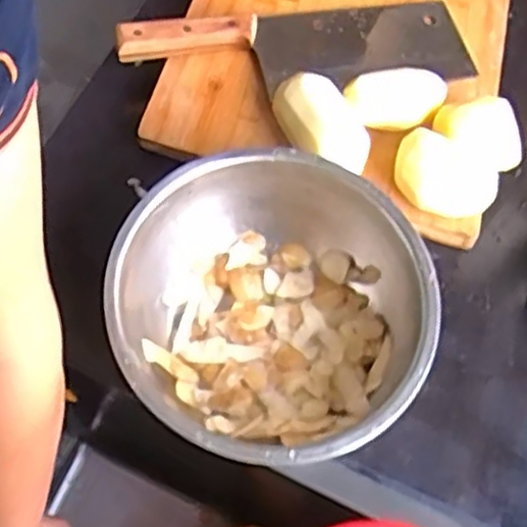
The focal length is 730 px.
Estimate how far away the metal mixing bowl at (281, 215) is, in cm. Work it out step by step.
Edges: (103, 308), (441, 308)
Physical size ≈ 22.3 cm
Size in the image = 441 - 103 = 338 px
Distance = focal length * physical size / size in the image = 730 * 22.3 / 338 = 48.2 cm
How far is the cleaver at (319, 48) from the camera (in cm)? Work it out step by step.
Edges: (119, 61), (463, 39)
Physical size ≈ 28.0 cm
Size in the image = sqrt((463 - 119)^2 + (61 - 39)^2) = 345 px
Distance = focal length * physical size / size in the image = 730 * 28.0 / 345 = 59.2 cm
